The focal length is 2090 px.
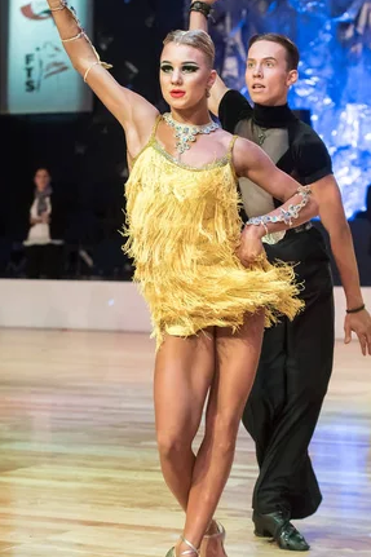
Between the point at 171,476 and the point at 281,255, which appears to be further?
the point at 281,255

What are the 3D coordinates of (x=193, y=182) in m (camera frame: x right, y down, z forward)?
(0.02, -0.24, 5.15)

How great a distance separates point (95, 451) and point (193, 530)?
12.1ft

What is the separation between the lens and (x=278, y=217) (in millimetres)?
5332

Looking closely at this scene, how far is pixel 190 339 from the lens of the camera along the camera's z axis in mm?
5168

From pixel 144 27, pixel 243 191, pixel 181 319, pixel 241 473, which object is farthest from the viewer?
pixel 144 27

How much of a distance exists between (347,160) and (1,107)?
12.9 feet

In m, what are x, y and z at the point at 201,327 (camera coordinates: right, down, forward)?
(0.04, 0.12, 5.13)

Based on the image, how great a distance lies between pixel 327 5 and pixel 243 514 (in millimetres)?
13891

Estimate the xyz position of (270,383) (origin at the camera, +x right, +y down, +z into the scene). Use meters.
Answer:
(0.26, 0.32, 6.39)

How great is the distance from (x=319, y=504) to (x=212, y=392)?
5.47 feet

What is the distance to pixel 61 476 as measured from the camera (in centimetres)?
794

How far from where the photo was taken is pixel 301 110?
20100mm

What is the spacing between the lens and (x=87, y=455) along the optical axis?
8699 millimetres

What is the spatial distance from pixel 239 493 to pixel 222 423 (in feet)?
7.63

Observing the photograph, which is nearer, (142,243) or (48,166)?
(142,243)

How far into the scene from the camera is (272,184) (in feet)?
17.6

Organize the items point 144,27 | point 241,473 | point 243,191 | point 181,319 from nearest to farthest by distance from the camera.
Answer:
1. point 181,319
2. point 243,191
3. point 241,473
4. point 144,27

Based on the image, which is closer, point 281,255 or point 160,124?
point 160,124

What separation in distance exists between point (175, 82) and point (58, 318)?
14.9m

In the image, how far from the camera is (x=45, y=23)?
69.1ft

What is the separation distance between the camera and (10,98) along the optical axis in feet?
71.1

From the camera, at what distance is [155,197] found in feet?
16.9
